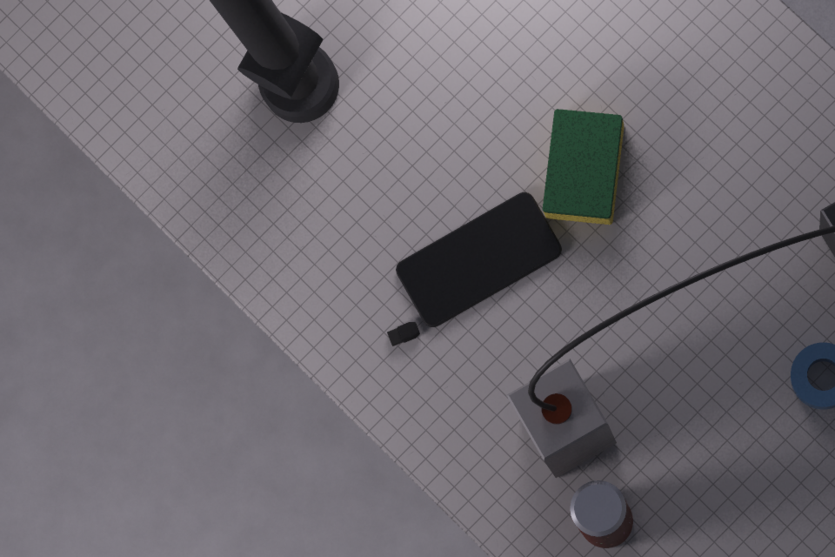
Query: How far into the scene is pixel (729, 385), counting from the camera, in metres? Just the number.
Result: 2.87
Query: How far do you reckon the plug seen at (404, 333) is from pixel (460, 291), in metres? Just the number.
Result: 0.07
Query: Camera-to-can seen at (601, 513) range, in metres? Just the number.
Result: 2.73
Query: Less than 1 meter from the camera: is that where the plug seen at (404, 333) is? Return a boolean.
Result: false
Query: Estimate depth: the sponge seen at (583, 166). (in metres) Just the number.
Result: 2.90
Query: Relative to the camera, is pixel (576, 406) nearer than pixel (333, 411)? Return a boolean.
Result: true
